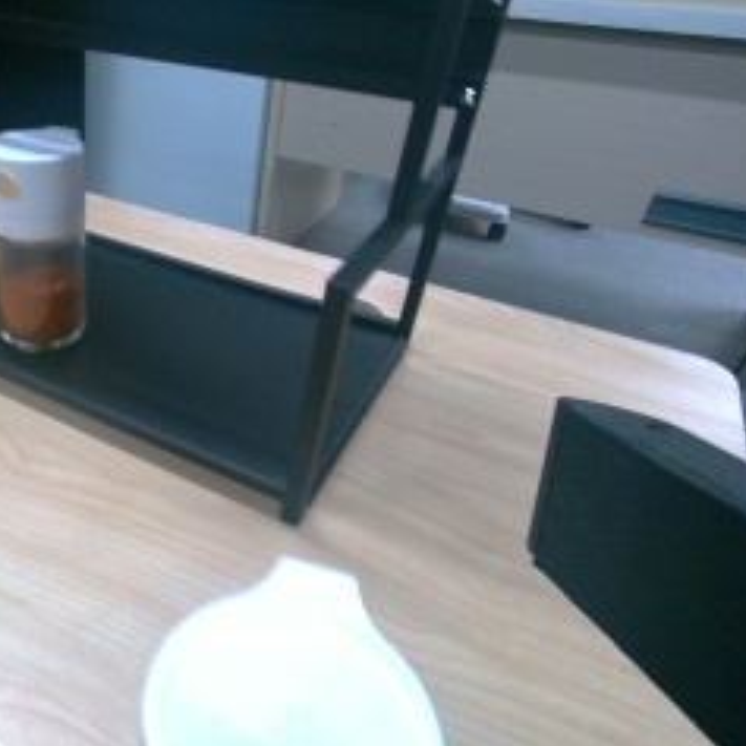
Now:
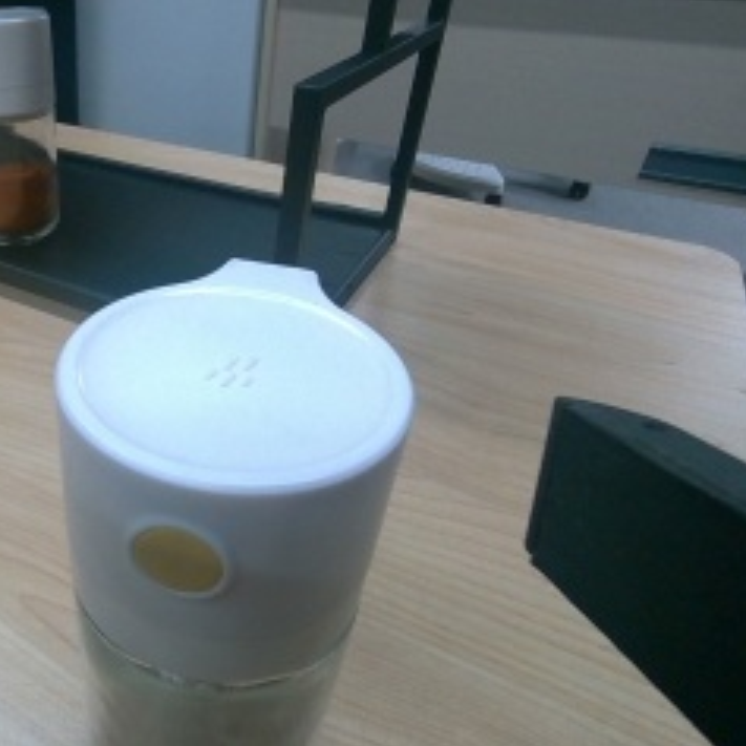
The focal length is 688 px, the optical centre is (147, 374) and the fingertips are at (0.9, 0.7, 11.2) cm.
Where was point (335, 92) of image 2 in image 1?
[359, 280]
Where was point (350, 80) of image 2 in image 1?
[374, 260]
